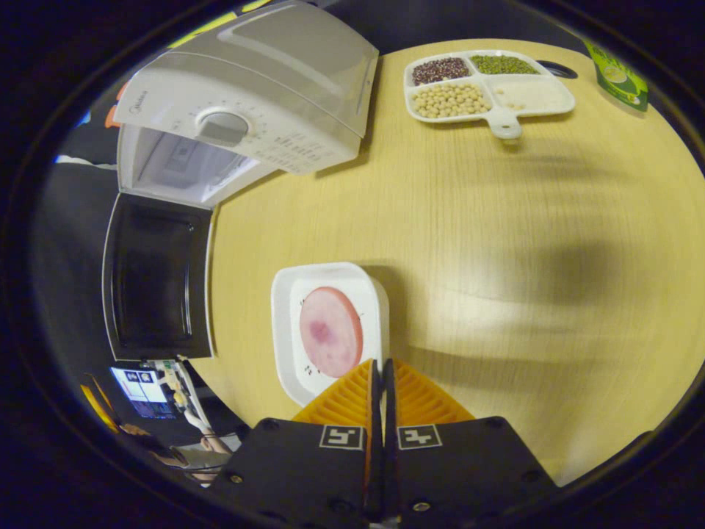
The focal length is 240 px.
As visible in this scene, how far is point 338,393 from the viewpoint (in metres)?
0.10

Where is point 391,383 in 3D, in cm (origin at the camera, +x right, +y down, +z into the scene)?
(1.9, 7.1, 10.8)

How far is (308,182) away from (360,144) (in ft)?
0.28

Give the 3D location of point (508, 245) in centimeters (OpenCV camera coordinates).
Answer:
(10.5, -1.6, 13.4)

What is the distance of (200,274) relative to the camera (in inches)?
17.07

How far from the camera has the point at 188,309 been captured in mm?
397

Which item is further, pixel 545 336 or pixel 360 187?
pixel 360 187

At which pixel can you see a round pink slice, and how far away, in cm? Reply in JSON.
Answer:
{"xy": [331, 333], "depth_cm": 18.5}

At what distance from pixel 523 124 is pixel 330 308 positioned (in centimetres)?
24.3

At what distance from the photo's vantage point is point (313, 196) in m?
0.26

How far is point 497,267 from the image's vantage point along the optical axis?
0.14 m

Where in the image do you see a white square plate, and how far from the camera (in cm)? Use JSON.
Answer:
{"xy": [288, 308], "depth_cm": 23.1}

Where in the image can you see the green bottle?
(615,72)

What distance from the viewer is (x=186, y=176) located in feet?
1.30

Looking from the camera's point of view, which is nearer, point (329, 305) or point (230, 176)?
point (329, 305)

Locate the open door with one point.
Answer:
(156, 278)

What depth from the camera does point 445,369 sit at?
15.1cm

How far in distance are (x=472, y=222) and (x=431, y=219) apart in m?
0.03

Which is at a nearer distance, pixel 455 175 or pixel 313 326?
pixel 455 175

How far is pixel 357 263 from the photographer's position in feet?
0.69

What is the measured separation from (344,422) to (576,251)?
176 mm
